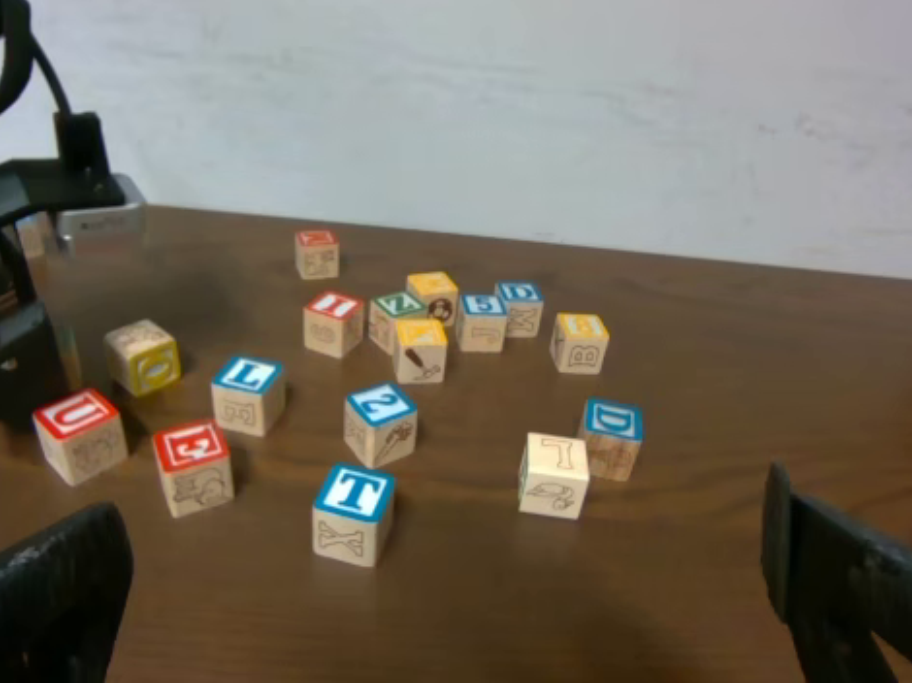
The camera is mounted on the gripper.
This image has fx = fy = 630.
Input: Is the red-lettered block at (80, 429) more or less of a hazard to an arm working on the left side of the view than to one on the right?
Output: More
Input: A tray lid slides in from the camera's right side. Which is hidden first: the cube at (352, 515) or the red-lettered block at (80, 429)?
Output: The cube
